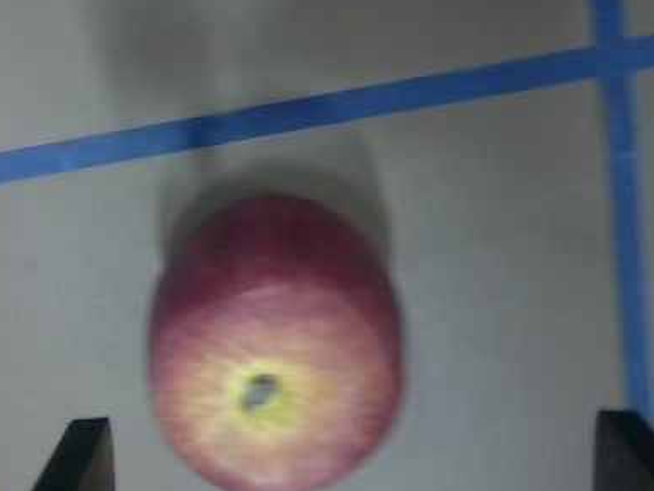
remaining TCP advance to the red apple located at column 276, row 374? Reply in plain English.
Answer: The remaining forward travel before the fingers are even with the red apple located at column 276, row 374 is 3.9 cm.
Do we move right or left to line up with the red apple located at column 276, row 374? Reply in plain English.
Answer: Relative to my fingers, the red apple located at column 276, row 374 is on my left.
